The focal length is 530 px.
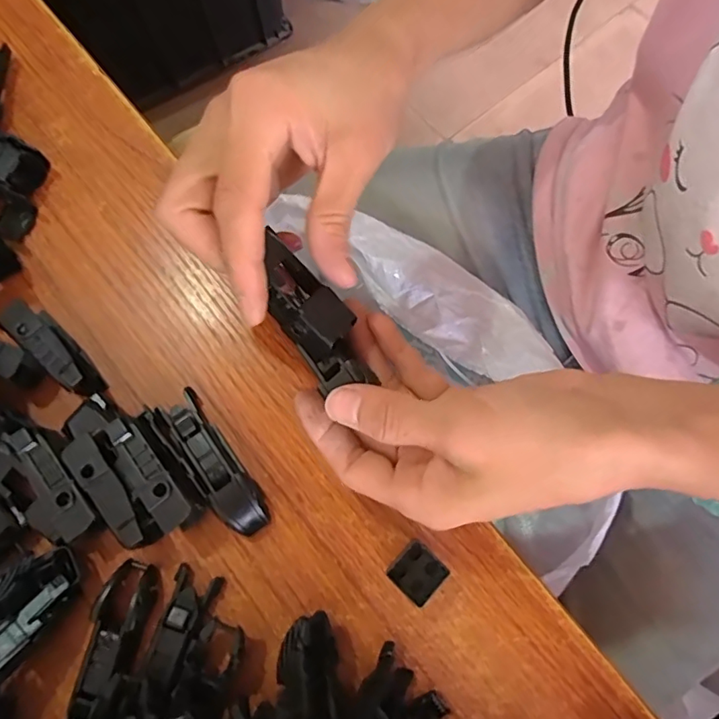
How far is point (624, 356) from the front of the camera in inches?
12.95

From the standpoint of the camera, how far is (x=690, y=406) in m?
0.195

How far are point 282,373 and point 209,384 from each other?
0.117 ft

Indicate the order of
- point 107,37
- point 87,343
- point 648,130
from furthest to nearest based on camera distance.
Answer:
point 107,37
point 648,130
point 87,343

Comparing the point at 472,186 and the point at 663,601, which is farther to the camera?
the point at 472,186

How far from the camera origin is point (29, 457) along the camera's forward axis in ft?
0.750

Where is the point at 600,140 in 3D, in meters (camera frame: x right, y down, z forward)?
(0.162, -0.148, 0.357)

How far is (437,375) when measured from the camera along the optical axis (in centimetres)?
23.4

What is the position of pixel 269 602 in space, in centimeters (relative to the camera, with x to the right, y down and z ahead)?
(-3.9, 10.6, 23.1)

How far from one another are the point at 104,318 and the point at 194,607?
145 mm

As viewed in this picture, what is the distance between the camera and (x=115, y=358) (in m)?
0.260

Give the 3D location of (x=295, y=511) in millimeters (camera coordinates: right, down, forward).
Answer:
(-29, 70, 244)

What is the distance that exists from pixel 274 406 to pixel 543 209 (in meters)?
0.260

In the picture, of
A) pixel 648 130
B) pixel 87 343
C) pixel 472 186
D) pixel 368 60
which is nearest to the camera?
pixel 368 60

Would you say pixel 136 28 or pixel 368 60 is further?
pixel 136 28

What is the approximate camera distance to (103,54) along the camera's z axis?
2.852 ft

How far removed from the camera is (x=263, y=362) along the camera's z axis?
0.867 feet

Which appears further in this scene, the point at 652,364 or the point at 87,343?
the point at 652,364

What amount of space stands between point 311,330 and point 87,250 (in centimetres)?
15.0

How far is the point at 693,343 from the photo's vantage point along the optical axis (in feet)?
0.961

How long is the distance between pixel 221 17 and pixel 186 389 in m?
0.957

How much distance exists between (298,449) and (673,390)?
0.159m

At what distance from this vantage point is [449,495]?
188mm
